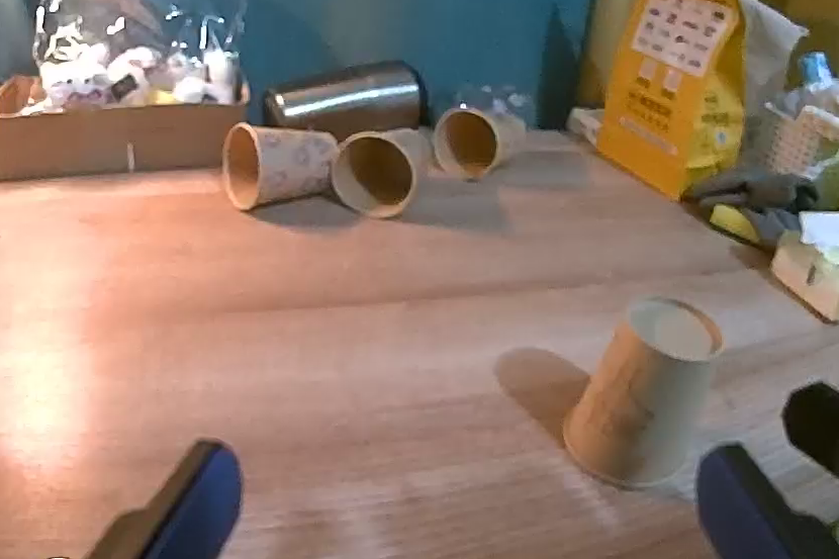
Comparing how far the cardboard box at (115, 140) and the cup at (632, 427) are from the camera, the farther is the cardboard box.
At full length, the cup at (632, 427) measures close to 10.1cm.
